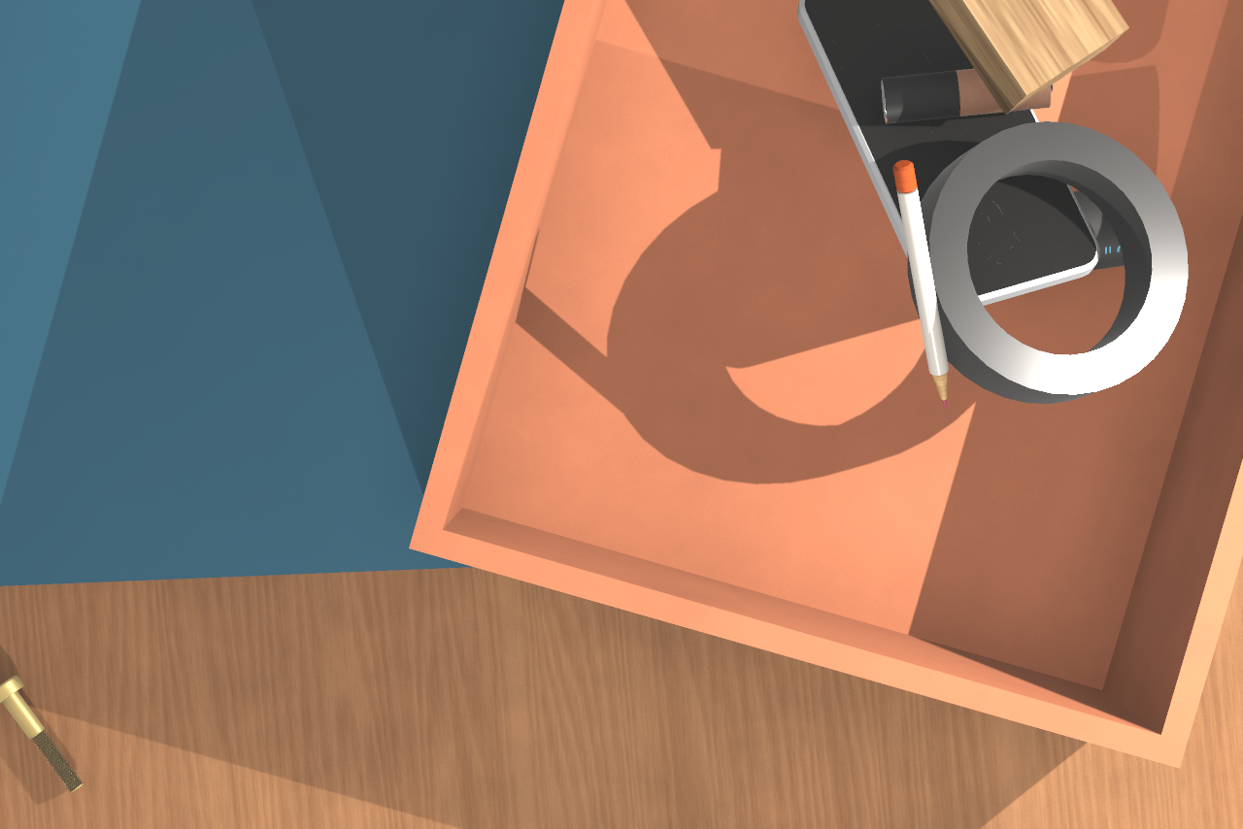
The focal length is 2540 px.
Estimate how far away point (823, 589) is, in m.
1.065
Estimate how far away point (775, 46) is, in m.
1.057
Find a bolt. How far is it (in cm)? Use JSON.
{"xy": [36, 731], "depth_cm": 106.0}
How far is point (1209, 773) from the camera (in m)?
1.071
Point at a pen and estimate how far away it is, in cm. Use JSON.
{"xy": [922, 274], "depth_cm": 94.6}
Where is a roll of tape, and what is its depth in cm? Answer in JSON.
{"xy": [1134, 230], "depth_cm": 98.7}
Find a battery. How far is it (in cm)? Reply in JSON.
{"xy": [944, 96], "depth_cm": 99.5}
